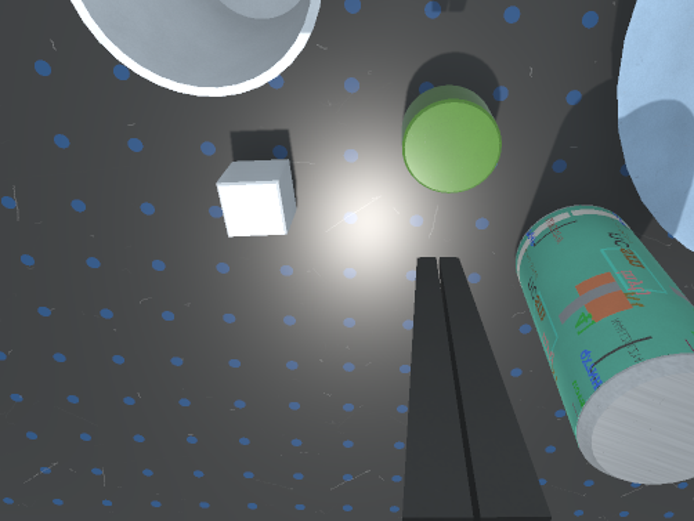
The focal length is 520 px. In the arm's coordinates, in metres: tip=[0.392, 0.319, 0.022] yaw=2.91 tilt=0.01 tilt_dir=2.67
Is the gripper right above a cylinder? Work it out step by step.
Cylinder: pixel (449, 140)
Going straight down, the gripper lands at: (425, 165)
Offset right in the picture ≈ 0.012 m
Offset up in the picture ≈ 0.012 m
Picture right, in the arm's axes = (cos(yaw), sin(yaw)) = (cos(2.91), sin(2.91)) = (-0.973, 0.230)
Picture up, in the arm's axes = (-sin(yaw), cos(yaw)) = (-0.230, -0.973)
Move = offset right * picture right + offset up * picture up = 0.012 * (-0.973, 0.230) + 0.012 * (-0.230, -0.973) = (-0.014, -0.009) m
Goal = tip + move = (0.392, 0.319) + (-0.014, -0.009) = (0.378, 0.310) m
Distance to move = sqrt((-0.014)^2 + (-0.009)^2) = 0.017 m
Lined up (within 0.02 m)? 0.017 < 0.02, so yes
